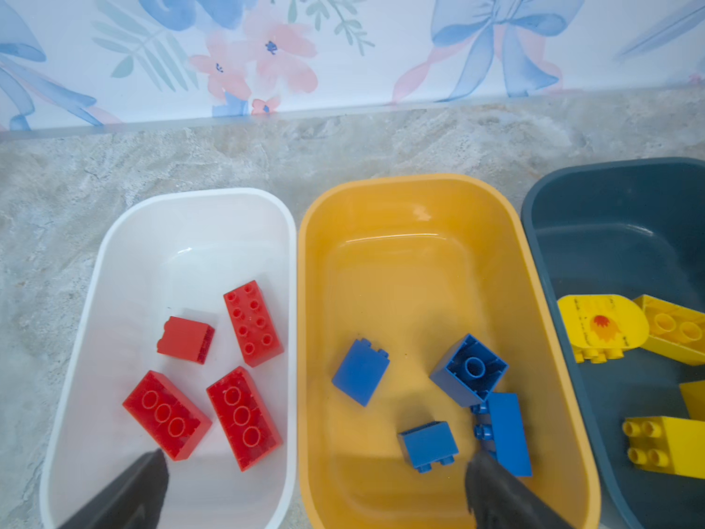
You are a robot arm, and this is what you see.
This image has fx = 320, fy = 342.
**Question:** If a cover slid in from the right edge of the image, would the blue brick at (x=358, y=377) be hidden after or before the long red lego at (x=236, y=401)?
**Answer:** Before

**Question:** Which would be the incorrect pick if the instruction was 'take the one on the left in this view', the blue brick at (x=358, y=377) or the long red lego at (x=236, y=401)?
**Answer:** The blue brick

